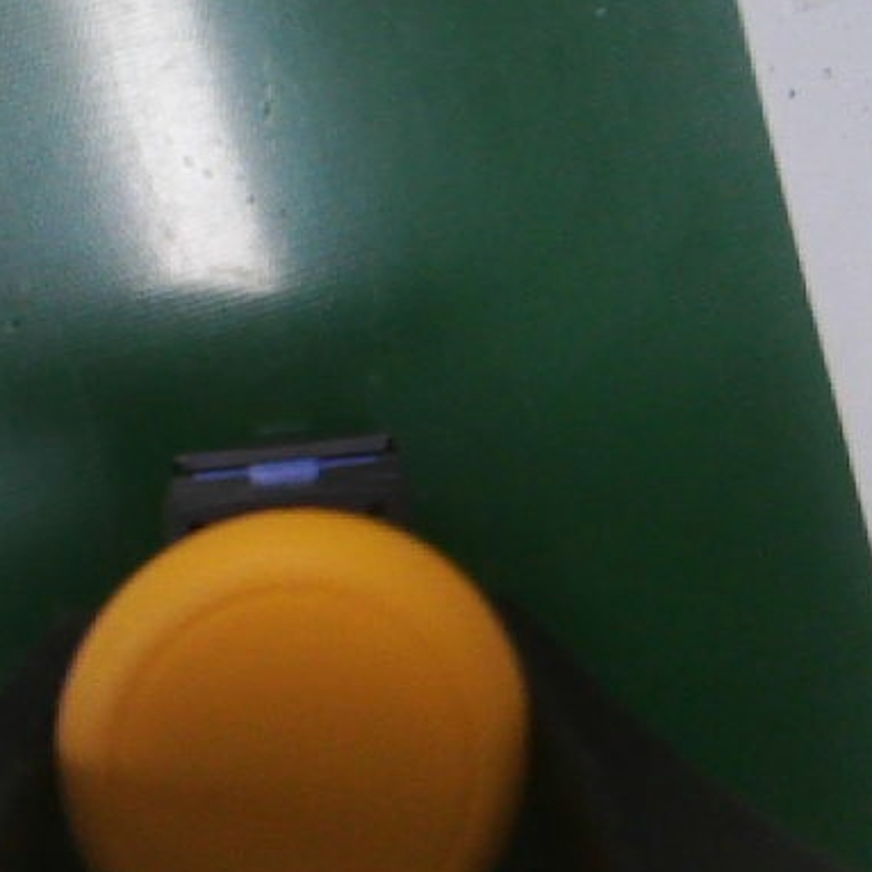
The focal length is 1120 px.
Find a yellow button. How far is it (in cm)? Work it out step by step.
Pixel: (294, 697)
Edge pixels: (58, 734), (524, 734)
Size in the image = 524 − 58 = 466 px
Real size ≈ 3.7 cm
Distance = focal length × real size ÷ size in the image = 1120 × 3.7 ÷ 466 = 8.9 cm
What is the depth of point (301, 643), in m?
0.089
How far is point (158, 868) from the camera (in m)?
0.087
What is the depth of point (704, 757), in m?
0.168
